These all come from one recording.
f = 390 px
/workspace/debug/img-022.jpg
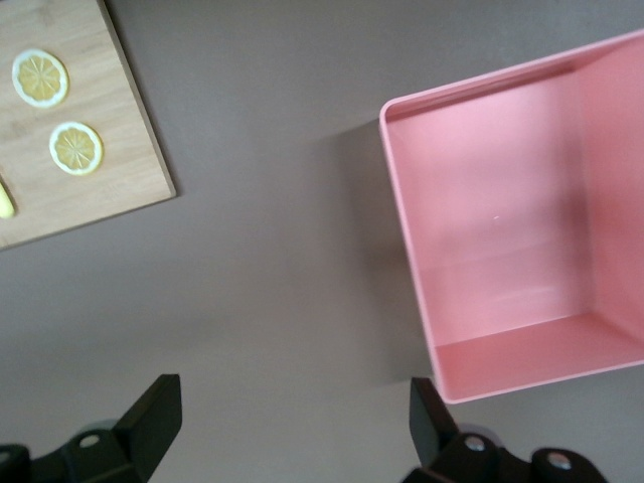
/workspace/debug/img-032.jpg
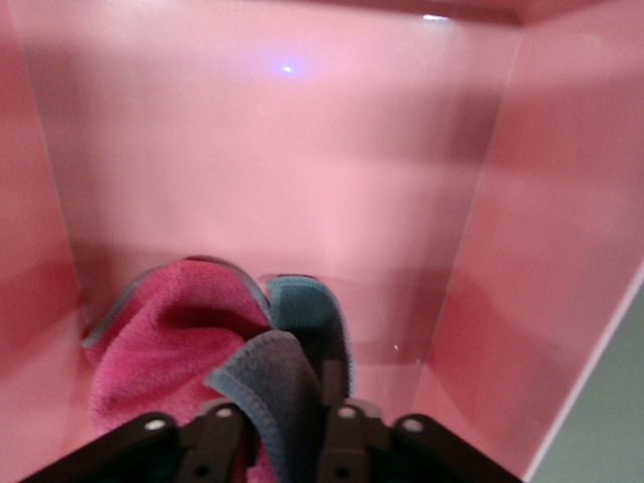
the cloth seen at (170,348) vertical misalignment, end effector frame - Up by 0.6 cm
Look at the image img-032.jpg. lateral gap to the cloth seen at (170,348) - Left by 6.3 cm
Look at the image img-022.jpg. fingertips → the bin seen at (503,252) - 39.1 cm
